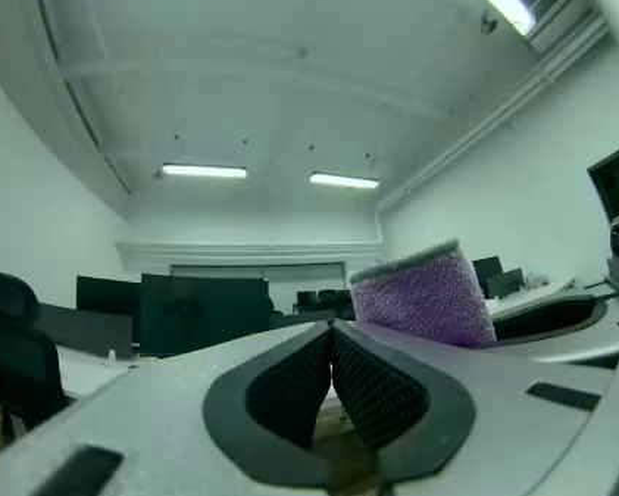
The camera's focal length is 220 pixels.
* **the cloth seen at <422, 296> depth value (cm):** 9
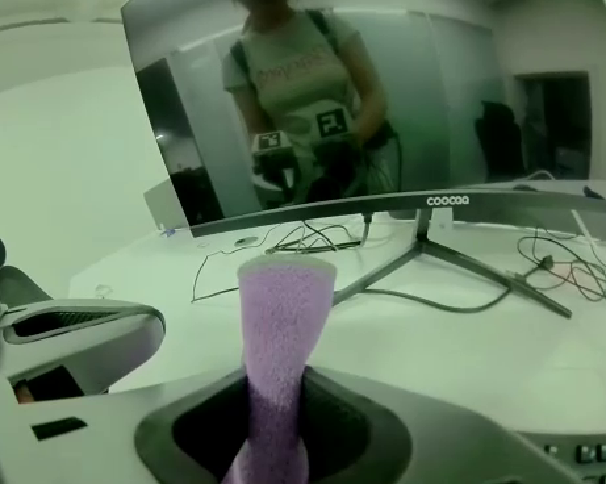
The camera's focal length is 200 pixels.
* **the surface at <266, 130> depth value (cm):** 18
